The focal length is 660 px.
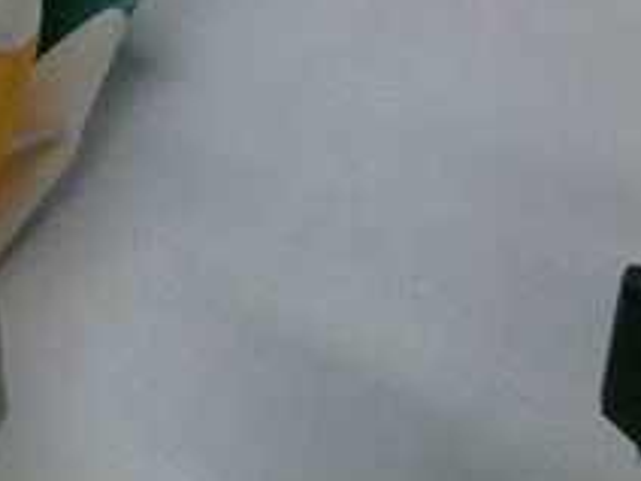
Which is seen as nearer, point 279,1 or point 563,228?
point 563,228

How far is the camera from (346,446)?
0.480 feet

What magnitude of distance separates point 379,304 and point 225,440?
50 millimetres

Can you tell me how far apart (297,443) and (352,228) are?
0.059 metres

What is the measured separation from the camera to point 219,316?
0.167m

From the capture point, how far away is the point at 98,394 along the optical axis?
0.158 meters

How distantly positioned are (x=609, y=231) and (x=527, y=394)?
0.161 ft

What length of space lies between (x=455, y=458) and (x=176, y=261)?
8.6cm

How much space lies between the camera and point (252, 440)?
0.488 ft

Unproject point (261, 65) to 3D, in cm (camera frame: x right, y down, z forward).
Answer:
(-2.0, -5.8, 21.8)

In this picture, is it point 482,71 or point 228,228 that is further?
point 482,71

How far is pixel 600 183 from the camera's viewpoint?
179 millimetres

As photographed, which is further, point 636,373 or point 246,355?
point 246,355

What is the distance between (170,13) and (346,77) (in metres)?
0.077

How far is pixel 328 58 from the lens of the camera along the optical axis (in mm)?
217

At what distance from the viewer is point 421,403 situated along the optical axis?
150 mm

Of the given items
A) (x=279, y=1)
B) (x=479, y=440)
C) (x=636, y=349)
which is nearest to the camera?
(x=636, y=349)

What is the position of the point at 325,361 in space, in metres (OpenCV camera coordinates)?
(0.001, 0.029, 0.158)

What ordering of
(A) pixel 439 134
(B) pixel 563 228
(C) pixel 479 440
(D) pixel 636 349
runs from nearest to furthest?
(D) pixel 636 349 < (C) pixel 479 440 < (B) pixel 563 228 < (A) pixel 439 134

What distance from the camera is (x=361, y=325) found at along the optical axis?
0.162 metres

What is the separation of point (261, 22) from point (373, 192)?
86mm

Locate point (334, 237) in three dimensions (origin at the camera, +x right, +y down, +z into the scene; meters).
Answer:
(0.003, -0.001, 0.178)

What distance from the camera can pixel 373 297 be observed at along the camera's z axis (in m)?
0.166
